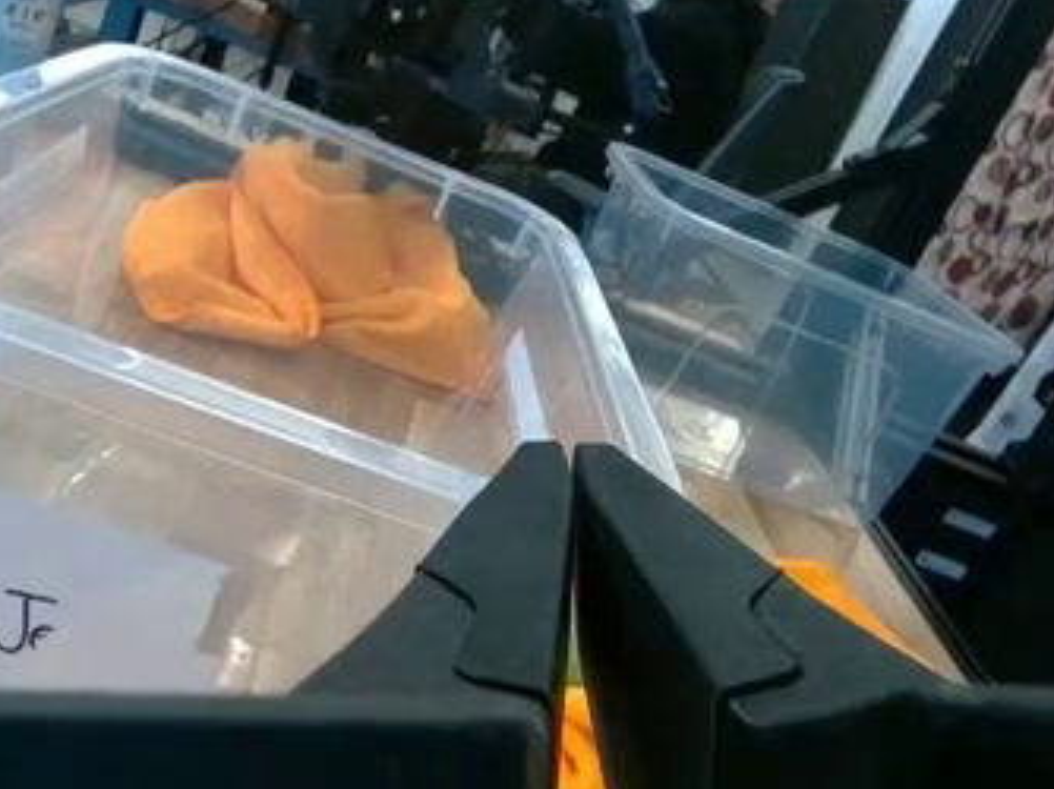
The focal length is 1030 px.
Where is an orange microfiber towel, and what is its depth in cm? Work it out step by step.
Position in the image: (282, 260)
Opposite edges: (136, 212), (468, 287)
Size in the image = √((468 − 136)² + (287 − 212)²) = 340 px
Actual size ≈ 12.8 cm
Distance from the camera = focal length × actual size / size in the image = 1030 × 12.8 / 340 = 38.8 cm
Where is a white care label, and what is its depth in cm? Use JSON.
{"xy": [39, 598], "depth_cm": 20.8}
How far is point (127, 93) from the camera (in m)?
0.372
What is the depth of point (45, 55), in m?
0.605
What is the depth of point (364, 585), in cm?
20.4
